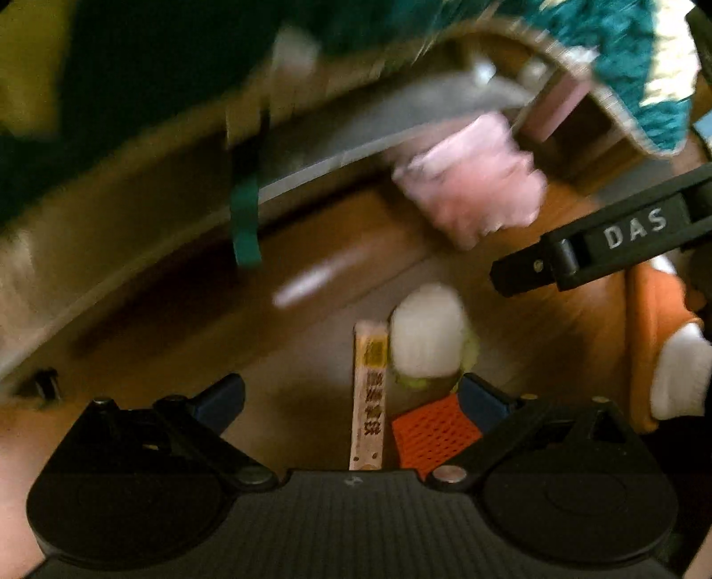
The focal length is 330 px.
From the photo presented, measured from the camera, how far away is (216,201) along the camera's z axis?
176 mm

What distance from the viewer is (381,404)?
26.2cm

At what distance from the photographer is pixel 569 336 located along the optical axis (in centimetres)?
31.0

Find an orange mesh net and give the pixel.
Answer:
[434, 434]

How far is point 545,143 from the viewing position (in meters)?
0.382

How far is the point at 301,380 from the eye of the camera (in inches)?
10.47

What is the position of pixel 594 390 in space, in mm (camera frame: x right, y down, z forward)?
(277, 107, 298)

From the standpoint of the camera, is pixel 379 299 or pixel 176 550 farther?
pixel 379 299

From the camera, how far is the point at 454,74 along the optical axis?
0.229 metres

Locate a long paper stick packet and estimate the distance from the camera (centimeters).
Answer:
[368, 397], 26.3 centimeters

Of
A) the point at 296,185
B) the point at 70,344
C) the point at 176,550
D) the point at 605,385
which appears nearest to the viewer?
the point at 176,550

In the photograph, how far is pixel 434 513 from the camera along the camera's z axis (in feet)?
0.155

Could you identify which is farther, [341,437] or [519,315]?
[519,315]

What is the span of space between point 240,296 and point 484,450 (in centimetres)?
24.5

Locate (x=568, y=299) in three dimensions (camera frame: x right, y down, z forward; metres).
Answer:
(0.244, 0.003, 0.323)

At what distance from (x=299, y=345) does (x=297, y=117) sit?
17.6cm

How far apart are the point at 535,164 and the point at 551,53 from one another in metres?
0.198

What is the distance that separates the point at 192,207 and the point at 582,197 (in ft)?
1.530

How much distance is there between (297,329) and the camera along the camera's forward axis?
0.275 m
